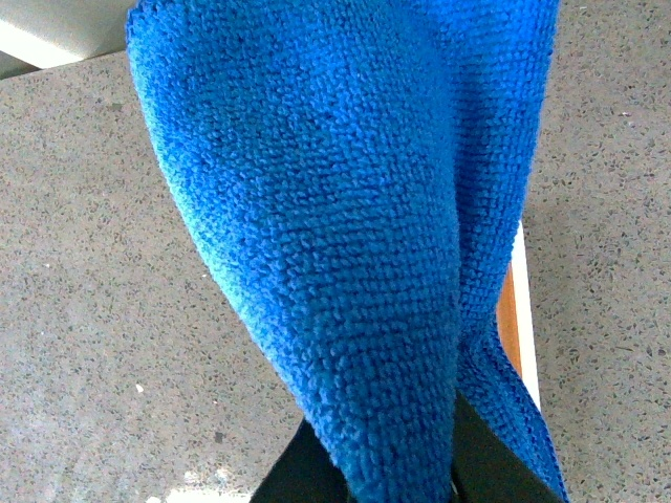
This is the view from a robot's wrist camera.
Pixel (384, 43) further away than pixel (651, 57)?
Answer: No.
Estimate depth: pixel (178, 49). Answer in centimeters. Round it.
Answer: Its depth is about 8 centimeters.
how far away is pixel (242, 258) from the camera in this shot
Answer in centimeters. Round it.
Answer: Estimated at 7 centimeters.
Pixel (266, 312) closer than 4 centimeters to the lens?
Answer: No.
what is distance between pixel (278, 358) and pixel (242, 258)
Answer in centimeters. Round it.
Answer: That's roughly 2 centimeters.
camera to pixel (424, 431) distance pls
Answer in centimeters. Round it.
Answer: Roughly 7 centimeters from the viewpoint.
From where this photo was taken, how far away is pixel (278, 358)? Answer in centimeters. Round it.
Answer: Maybe 7 centimeters.
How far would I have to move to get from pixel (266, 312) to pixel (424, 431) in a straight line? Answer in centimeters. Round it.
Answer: Around 3 centimeters, point to point.
